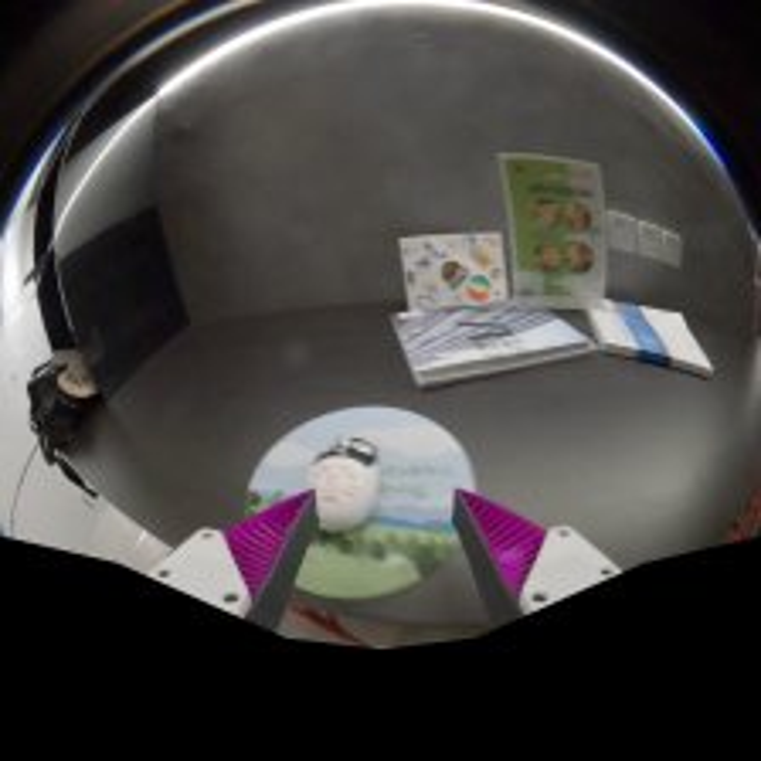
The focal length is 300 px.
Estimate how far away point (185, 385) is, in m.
0.489
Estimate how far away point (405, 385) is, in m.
0.395
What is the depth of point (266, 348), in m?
0.559
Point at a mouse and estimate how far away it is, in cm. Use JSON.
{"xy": [348, 487], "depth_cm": 22.4}
